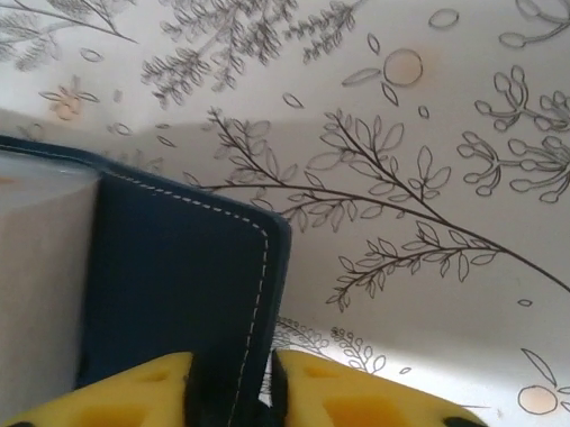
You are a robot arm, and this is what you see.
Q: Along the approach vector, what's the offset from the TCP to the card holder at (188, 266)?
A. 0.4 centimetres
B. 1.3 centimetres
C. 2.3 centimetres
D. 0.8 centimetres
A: C
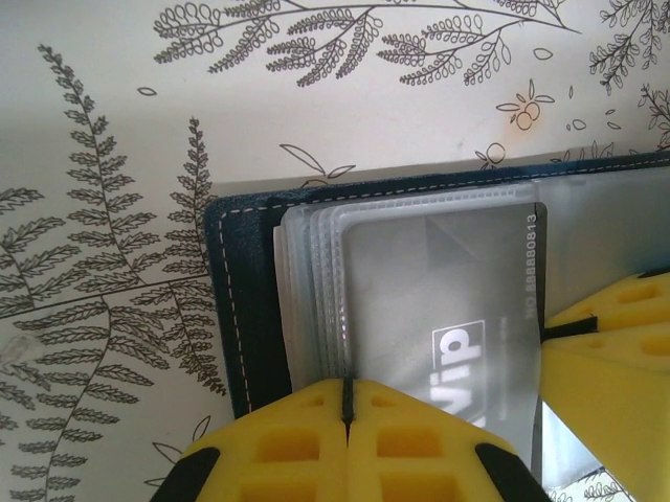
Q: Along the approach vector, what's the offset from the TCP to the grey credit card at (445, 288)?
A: 1.7 centimetres
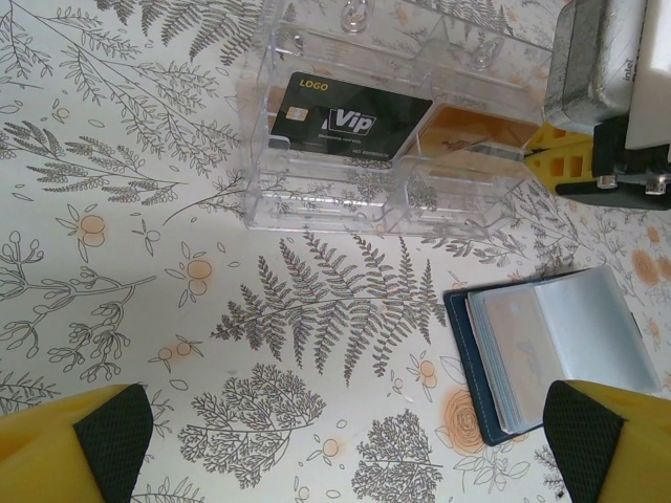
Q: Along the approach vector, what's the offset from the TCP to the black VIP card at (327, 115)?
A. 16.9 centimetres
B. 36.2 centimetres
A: A
